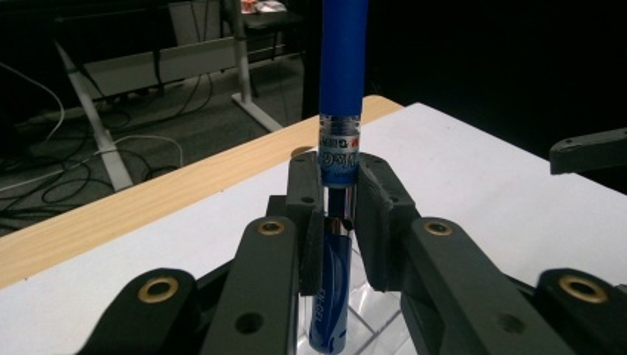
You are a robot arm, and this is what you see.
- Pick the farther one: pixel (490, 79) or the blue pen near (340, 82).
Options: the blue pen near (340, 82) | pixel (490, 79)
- pixel (490, 79)
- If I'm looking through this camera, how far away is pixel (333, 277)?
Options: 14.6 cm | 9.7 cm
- 9.7 cm
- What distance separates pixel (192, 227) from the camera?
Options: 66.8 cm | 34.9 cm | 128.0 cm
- 34.9 cm
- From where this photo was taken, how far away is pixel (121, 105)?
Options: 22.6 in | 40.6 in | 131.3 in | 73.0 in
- 73.0 in
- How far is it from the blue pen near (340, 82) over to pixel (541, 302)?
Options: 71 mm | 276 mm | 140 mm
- 71 mm
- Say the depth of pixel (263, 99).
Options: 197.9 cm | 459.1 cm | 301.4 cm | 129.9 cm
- 197.9 cm
